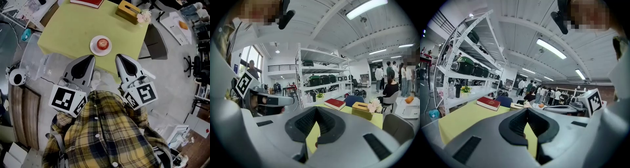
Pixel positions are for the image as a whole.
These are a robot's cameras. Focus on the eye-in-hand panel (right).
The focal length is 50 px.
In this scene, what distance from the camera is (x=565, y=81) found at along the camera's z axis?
12.522 feet

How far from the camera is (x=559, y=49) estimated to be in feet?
4.93

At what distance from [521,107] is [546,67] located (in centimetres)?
306.1

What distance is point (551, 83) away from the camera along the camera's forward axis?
17.380ft

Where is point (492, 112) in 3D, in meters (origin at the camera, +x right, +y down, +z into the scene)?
(-0.357, 0.309, 0.431)

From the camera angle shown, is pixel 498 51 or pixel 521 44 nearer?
pixel 498 51

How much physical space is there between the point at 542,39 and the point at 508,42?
5.769ft

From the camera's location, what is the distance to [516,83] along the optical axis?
214.14 inches

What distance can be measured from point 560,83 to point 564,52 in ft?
11.52

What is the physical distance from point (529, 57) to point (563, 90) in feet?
12.93

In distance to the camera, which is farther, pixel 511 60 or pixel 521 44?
pixel 511 60

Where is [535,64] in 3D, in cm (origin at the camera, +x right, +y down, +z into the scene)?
(67.1, -143.8, 346.4)

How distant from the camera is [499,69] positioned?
5.207 feet

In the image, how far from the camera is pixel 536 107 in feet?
6.07

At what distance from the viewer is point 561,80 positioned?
13.543 feet

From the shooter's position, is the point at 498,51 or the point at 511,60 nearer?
the point at 498,51

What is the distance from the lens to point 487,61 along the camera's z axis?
39.40 inches

